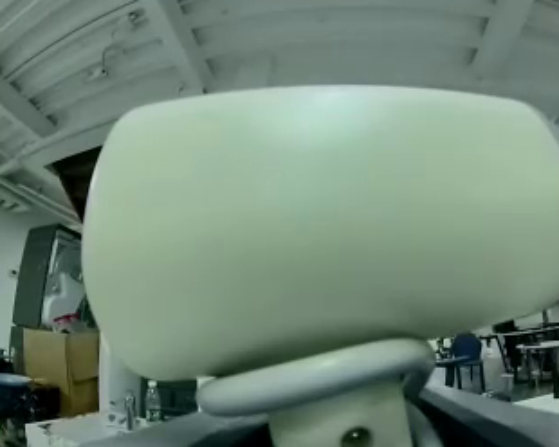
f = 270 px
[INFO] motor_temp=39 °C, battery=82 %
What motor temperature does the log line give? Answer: The motor temperature is 39 °C.
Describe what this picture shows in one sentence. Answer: A large, smooth, pale rounded object blocks most of the view of an indoor room, with a cardboard box and a bottle on the left and a chair and tables on the right.
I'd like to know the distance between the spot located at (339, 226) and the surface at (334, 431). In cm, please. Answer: 5.2 centimetres
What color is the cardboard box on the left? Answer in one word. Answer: Brown
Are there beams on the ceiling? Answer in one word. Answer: Yes
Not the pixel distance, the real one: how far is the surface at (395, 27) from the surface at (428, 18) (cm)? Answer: 20.9 centimetres
